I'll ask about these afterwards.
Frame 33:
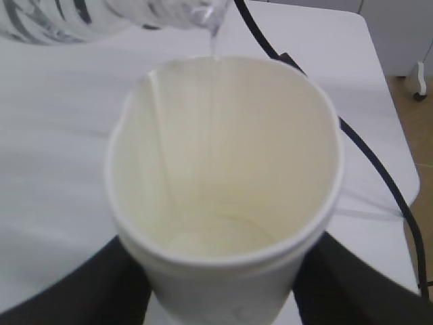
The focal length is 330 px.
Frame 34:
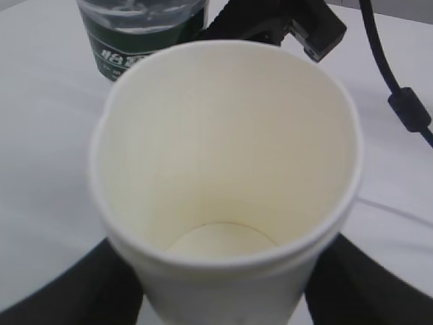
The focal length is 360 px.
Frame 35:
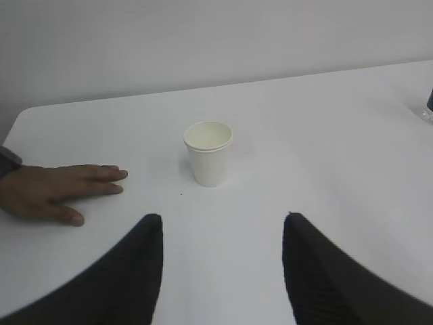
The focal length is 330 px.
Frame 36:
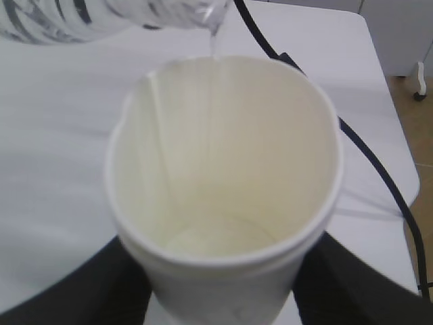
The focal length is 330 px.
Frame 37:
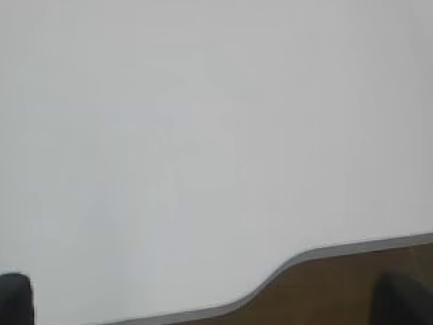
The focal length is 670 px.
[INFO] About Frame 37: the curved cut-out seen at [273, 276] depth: 383 mm
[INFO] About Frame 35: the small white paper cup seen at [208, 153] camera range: 482 mm
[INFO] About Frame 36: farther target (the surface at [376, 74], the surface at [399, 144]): The surface at [376, 74]
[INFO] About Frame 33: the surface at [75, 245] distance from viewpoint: 220 mm
